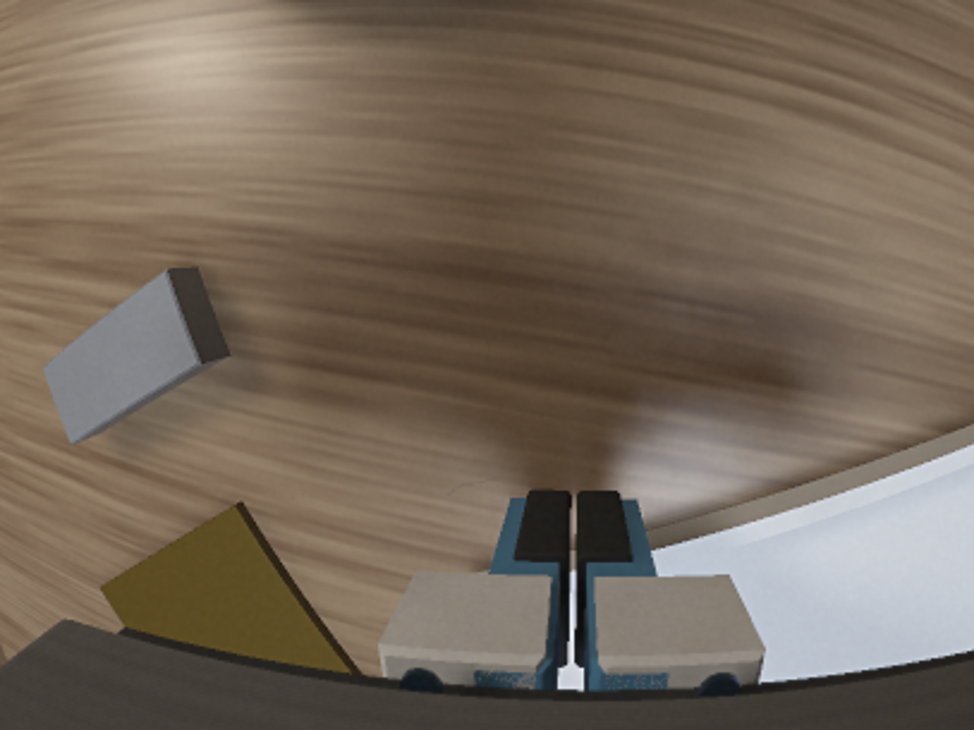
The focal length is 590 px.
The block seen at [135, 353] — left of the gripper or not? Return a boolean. True
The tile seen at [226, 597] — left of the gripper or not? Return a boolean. True
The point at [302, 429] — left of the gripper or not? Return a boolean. True
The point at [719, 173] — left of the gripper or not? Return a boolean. False
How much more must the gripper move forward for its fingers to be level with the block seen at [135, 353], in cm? 1.6 cm
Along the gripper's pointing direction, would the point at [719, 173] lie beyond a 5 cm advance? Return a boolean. False
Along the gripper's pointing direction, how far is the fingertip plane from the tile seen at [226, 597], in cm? 2.9 cm
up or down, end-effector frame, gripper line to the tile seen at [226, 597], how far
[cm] Down: 4.2 cm
